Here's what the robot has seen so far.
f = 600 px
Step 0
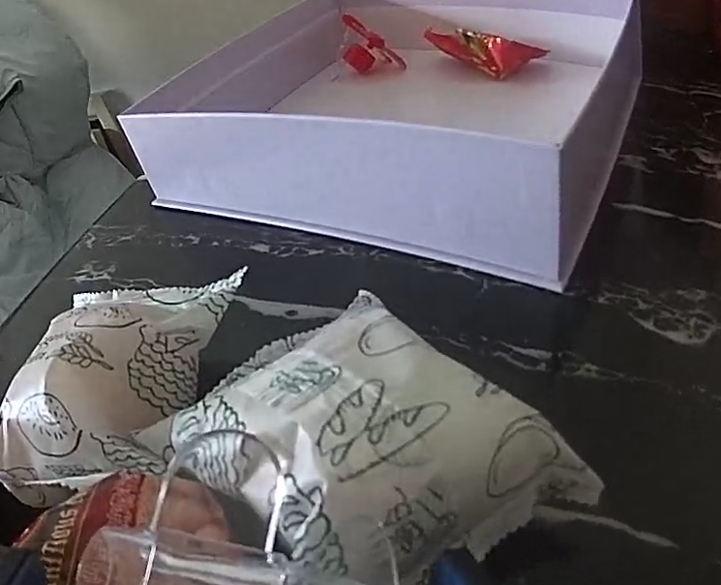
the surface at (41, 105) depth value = 733 mm.
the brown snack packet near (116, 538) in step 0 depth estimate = 102 mm.
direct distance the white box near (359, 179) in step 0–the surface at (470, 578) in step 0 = 166 mm.
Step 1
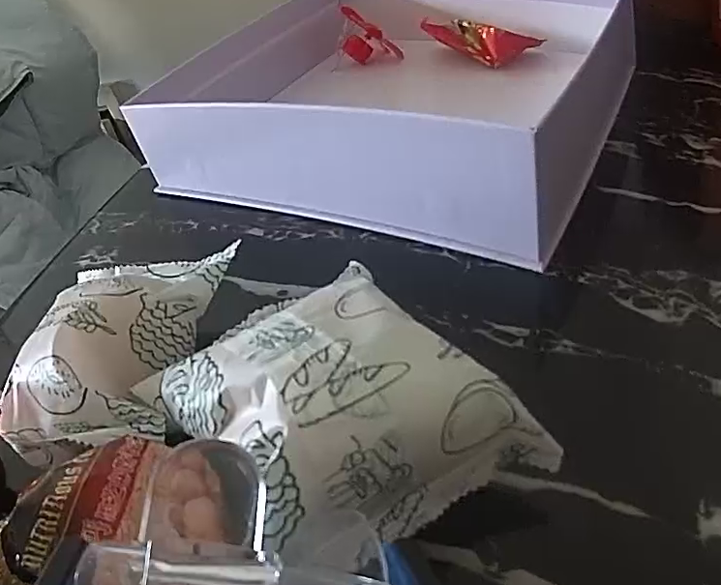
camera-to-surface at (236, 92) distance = 365 mm.
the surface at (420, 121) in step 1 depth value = 207 mm.
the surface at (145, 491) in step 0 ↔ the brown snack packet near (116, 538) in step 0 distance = 26 mm.
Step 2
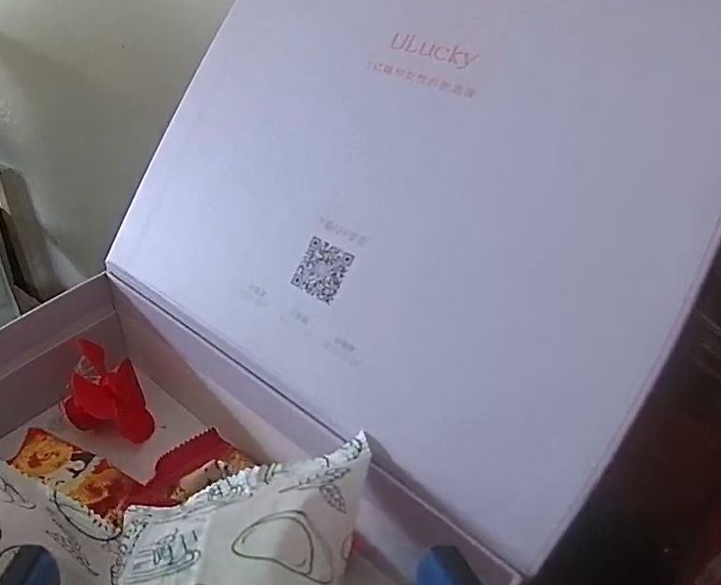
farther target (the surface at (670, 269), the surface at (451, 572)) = The surface at (670, 269).
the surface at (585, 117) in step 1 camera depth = 239 mm.
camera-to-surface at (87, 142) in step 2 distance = 597 mm.
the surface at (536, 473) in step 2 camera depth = 161 mm.
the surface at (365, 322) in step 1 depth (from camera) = 154 mm.
